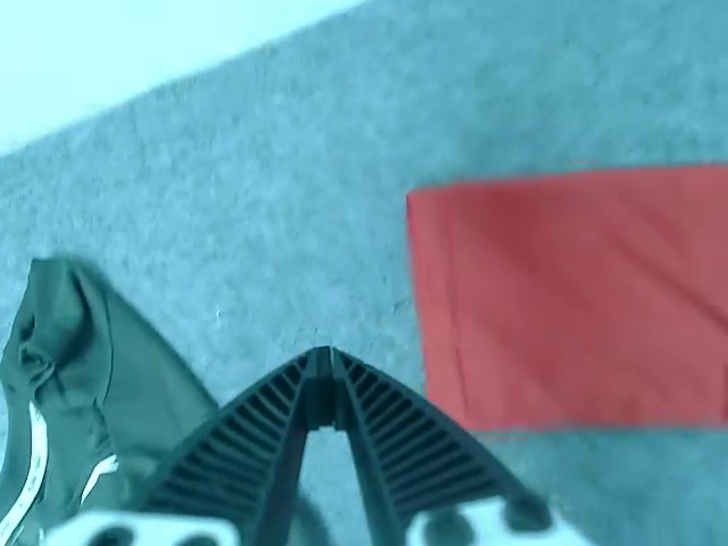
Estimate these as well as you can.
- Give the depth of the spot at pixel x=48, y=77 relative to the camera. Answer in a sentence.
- The distance between the lens and the spot at pixel x=48, y=77 is 0.374 m.
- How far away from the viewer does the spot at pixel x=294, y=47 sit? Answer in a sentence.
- The distance from the camera to the spot at pixel x=294, y=47 is 0.374 m.
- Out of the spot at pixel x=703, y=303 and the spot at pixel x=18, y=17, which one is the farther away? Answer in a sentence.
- Of the two, the spot at pixel x=703, y=303 and the spot at pixel x=18, y=17, the farther is the spot at pixel x=18, y=17.
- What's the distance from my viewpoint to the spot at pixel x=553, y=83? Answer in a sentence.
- The z-distance from the camera to the spot at pixel x=553, y=83 is 0.331 m.
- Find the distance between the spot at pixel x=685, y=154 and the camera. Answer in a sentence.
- From the lens, the spot at pixel x=685, y=154 is about 0.306 m away.
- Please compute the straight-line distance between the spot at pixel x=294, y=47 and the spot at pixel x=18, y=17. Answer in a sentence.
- The distance from the spot at pixel x=294, y=47 to the spot at pixel x=18, y=17 is 0.182 m.
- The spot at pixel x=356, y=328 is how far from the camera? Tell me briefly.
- The depth of the spot at pixel x=356, y=328 is 0.319 m.
